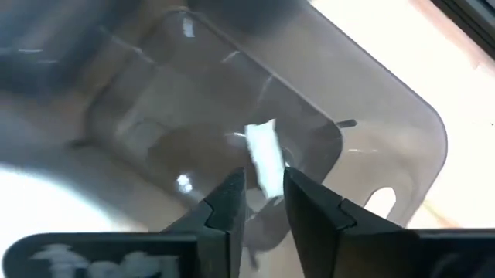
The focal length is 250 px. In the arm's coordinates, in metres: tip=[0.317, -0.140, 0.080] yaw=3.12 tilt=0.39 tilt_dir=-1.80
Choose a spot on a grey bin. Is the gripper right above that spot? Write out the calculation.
Grey bin: pixel (371, 100)
Going straight down, the gripper lands at: (251, 164)
Error right in the image ≈ 0.102 m
Error up in the image ≈ 0.052 m
Image right, in the arm's axes = (cos(yaw), sin(yaw)) = (cos(3.12), sin(3.12)) = (-1.000, 0.022)
Image up, in the arm's axes = (-sin(yaw), cos(yaw)) = (-0.022, -1.000)
Move = error right × image right + error up × image up = 0.102 × (-1.000, 0.022) + 0.052 × (-0.022, -1.000) = (-0.103, -0.050) m
Target = tip + move = (0.317, -0.140) + (-0.103, -0.050) = (0.214, -0.190) m
Distance to move = √((-0.103)² + (-0.050)²) = 0.114 m
Lined up (within 0.02 m)? 0.114 ≥ 0.02, so no
